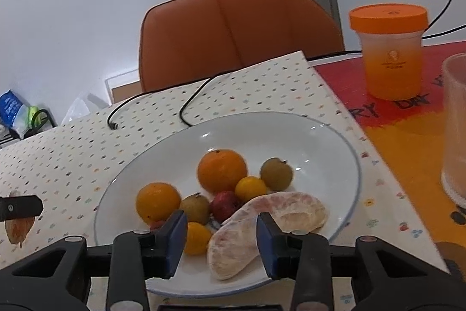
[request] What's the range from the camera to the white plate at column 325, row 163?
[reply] 24.3 centimeters
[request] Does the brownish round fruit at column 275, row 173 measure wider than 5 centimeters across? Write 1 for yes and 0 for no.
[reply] 0
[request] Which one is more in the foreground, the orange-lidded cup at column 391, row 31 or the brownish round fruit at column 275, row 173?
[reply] the brownish round fruit
